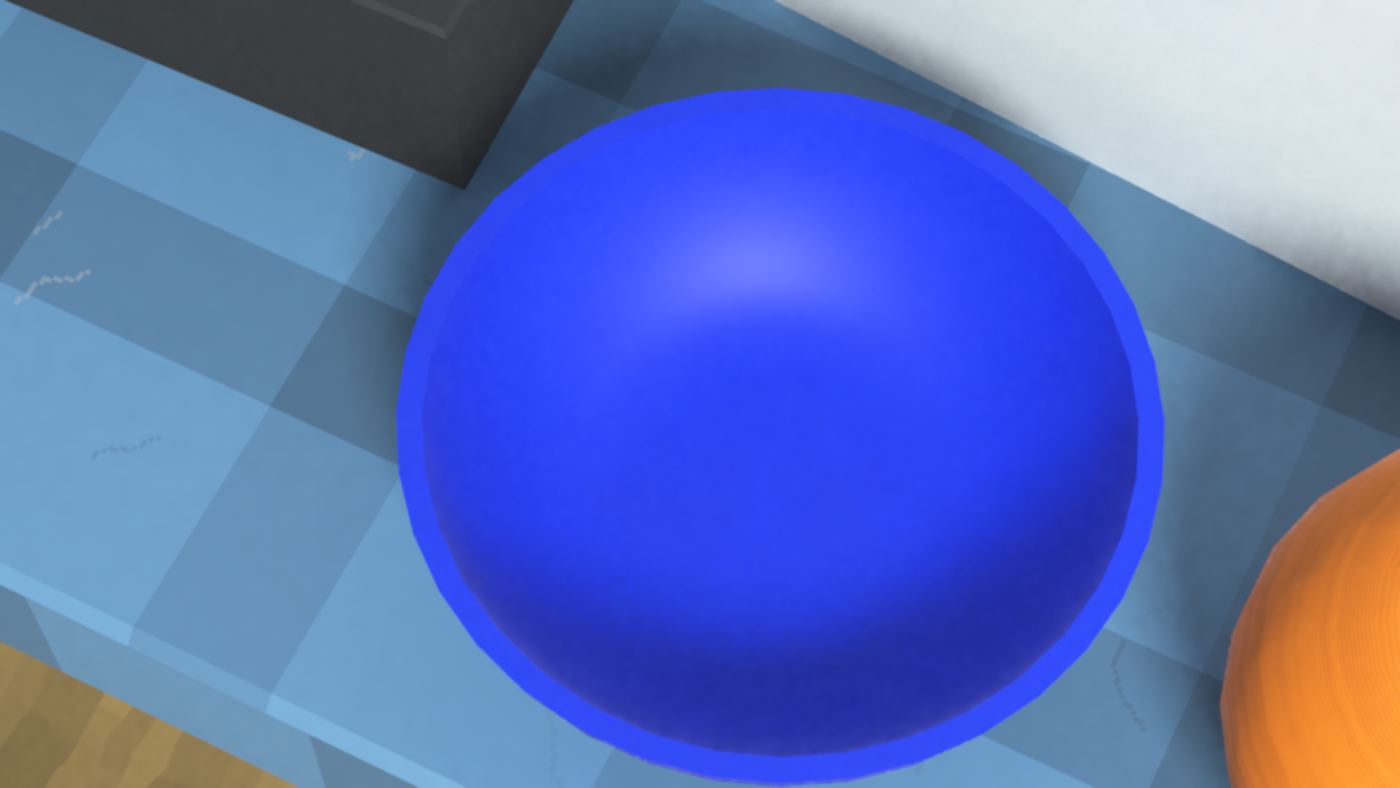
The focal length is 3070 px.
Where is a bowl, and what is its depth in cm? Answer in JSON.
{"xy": [780, 436], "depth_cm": 38.2}
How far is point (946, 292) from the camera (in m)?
0.384
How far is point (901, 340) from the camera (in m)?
0.387
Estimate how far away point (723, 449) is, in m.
0.382
